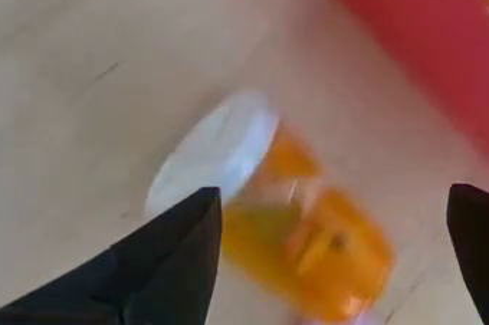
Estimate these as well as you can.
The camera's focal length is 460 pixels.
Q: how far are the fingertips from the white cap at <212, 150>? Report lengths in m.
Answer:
0.035 meters in a straight line.
